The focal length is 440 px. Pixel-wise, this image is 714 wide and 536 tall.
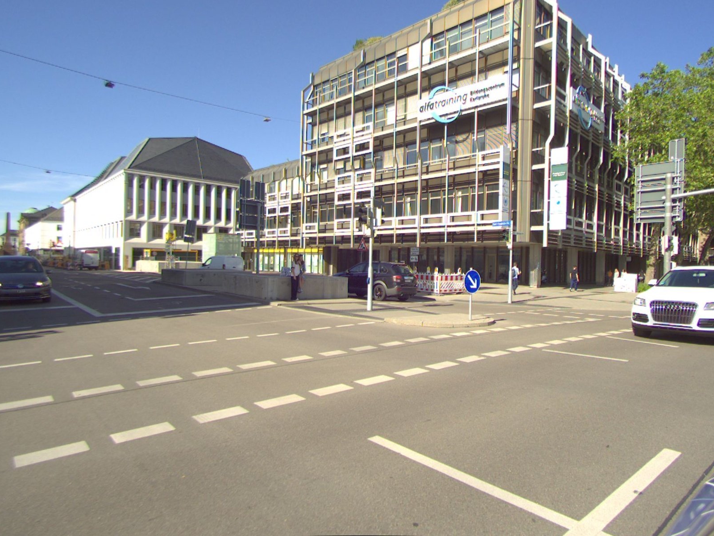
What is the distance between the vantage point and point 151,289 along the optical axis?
820 inches

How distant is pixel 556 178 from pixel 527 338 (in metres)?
22.7

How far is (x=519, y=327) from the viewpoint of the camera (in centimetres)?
1069

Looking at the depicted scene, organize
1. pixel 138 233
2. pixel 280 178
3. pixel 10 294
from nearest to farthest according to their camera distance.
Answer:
1. pixel 10 294
2. pixel 280 178
3. pixel 138 233

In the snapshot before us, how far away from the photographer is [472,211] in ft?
101

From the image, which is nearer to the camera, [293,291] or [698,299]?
[698,299]

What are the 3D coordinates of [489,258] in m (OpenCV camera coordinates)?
(12.78, -0.88, 42.51)

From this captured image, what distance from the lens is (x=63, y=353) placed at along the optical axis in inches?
294

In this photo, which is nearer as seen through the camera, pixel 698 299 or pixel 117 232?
pixel 698 299

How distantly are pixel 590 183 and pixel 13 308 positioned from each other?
3808 centimetres

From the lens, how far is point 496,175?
101 ft

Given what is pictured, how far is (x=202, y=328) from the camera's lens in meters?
9.95

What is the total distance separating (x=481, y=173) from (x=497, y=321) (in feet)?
72.6

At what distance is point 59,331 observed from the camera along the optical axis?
9.76 m

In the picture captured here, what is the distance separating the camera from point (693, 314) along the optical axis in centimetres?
852

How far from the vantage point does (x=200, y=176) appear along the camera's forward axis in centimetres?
6699

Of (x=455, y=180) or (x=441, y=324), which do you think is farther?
(x=455, y=180)

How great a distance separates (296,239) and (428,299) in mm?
32658

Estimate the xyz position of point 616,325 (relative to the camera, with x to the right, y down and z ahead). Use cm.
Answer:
(685, 146, 1160)

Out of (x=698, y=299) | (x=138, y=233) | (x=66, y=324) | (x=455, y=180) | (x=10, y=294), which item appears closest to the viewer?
(x=698, y=299)

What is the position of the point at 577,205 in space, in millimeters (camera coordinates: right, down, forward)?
(16266, -4469, 32398)

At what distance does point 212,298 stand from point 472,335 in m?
10.9

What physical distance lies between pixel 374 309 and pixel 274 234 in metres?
40.5
